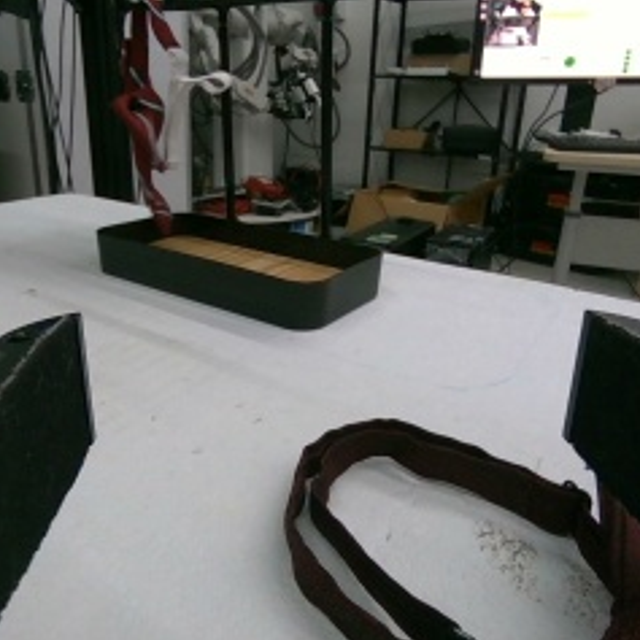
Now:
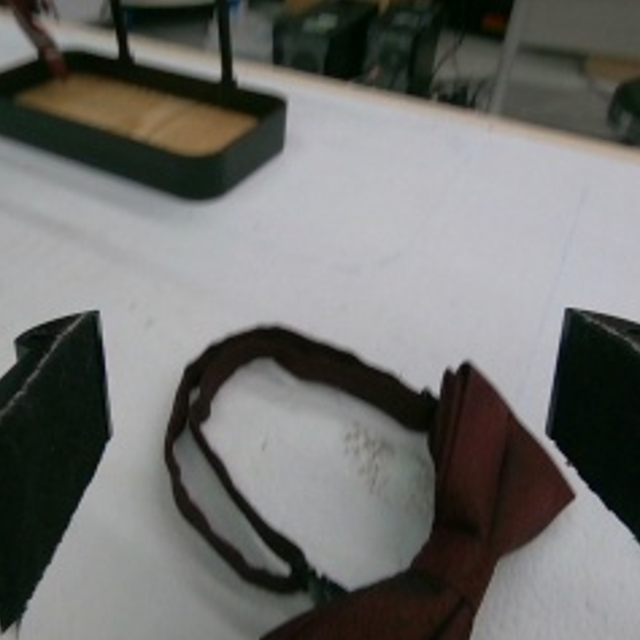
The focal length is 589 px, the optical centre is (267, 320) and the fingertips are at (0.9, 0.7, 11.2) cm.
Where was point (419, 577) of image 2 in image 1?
out of view
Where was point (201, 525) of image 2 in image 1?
[330, 599]
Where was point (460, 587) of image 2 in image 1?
out of view
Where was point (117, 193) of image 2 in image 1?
[222, 319]
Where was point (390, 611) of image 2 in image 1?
out of view
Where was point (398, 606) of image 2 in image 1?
out of view
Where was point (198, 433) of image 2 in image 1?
[320, 510]
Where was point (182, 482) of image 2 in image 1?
[311, 551]
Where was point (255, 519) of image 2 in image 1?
[396, 591]
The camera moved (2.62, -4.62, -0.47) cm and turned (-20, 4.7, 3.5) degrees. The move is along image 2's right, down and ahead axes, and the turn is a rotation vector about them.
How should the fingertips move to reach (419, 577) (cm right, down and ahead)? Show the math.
Match in image 1: out of view, so can't triangulate
Depth ≈ 15.3 cm
Right of the camera = (x - centre x) * depth / focal length = (419 - 267) * 15.3 / 589 = 3.9 cm
Down from the camera = (y - centre y) * depth / focal length = (577 - 320) * 15.3 / 589 = 6.7 cm
Offset = (right, down, depth) - fingertips = (3.9, 6.7, 15.3) - (0.9, 0.7, 11.2) = (3.0, 6.0, 4.1) cm
Would the fingertips close on that exact spot? no
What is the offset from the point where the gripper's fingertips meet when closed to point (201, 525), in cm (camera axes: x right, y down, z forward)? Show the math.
Match in image 1: (330, 599)
Lens distortion: small
With the camera's turn undone = (330, 599) rotated by (20, -4.7, -3.5) degrees = (287, 372)
Parallax in y = 372 - 525 = -153 px
Pixels from centre = 372 - 320 = 52 px
Depth = (focal length * move down - pixels from centre * move ahead) / parallax = (589 * (-4.62) - 52 * (-0.47)) / (-153) = (-2721.18 - (-24.44)) / (-153) = -2696.74 / (-153) = 17.6 cm
Right of the camera = (x - centre x) * depth / focal length = (201 - 267) * 17.6 / 589 = -2.0 cm
Down from the camera = (y - centre y) * depth / focal length = (525 - 320) * 17.6 / 589 = 6.1 cm
Offset = (right, down, depth) - fingertips = (-2.0, 6.1, 17.6) - (0.9, 0.7, 11.2) = (-2.9, 5.4, 6.4) cm
Would the fingertips close on that exact spot? no
